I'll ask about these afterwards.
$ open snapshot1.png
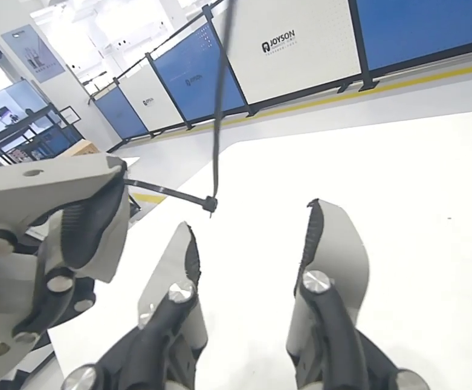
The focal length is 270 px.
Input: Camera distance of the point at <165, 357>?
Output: 0.07 metres
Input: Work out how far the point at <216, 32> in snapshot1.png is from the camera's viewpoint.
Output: 2.61 metres
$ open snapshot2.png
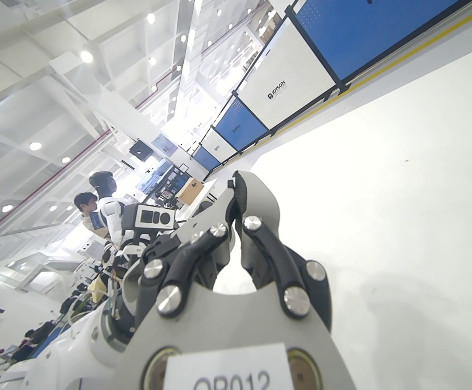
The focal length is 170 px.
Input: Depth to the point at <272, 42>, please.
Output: 1.88 metres
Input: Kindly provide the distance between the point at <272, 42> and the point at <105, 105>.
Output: 3.18 metres
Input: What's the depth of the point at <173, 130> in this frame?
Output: 5.23 metres
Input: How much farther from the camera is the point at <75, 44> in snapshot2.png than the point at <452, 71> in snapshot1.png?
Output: 0.99 metres
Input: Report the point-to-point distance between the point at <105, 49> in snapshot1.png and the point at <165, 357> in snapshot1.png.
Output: 5.71 metres
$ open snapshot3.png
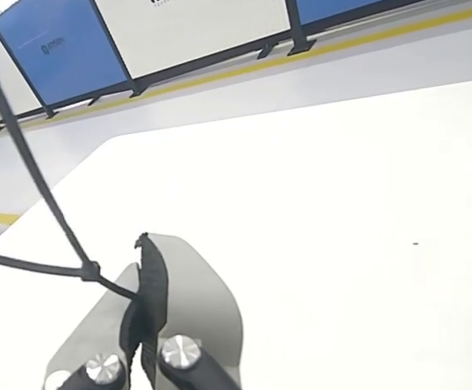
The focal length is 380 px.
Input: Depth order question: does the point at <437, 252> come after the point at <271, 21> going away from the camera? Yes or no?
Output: No
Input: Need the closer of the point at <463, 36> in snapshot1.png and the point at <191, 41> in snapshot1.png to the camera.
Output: The point at <463, 36> in snapshot1.png
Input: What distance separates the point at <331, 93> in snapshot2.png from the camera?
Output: 2.04 metres
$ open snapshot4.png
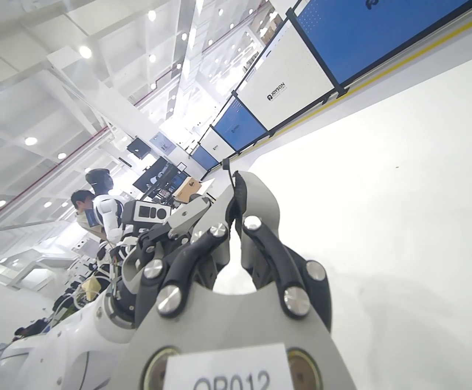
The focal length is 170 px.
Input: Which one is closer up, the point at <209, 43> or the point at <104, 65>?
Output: The point at <104, 65>
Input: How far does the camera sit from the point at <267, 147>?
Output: 2.74 metres
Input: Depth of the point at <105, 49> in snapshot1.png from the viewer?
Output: 4.88 metres
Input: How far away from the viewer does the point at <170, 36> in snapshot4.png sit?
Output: 3.86 metres
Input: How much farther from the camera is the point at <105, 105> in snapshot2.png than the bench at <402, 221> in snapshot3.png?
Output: 2.77 metres
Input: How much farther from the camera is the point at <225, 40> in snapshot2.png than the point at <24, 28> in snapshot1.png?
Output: 1.37 metres
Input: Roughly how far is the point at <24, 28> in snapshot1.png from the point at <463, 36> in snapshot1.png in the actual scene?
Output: 4.18 metres
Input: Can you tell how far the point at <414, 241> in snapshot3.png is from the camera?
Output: 0.29 metres
